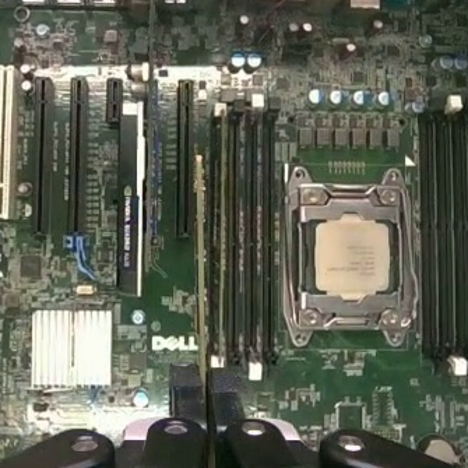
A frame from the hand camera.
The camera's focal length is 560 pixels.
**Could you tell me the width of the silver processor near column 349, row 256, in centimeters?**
Something like 4 cm.

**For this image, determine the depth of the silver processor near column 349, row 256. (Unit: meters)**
I'd say 0.31 m.

